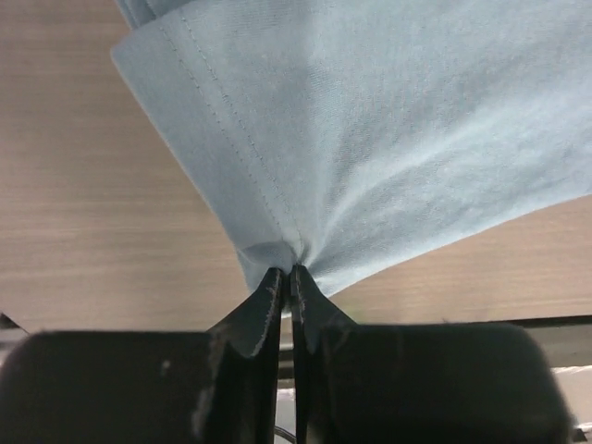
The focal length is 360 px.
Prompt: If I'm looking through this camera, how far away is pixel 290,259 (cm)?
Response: 14.7

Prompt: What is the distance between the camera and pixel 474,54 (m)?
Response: 0.123

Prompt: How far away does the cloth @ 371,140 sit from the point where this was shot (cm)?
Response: 14.3

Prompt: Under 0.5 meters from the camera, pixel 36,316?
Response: yes

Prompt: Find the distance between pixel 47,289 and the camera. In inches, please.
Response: 8.6

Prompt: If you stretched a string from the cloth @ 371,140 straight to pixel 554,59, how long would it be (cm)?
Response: 6.8

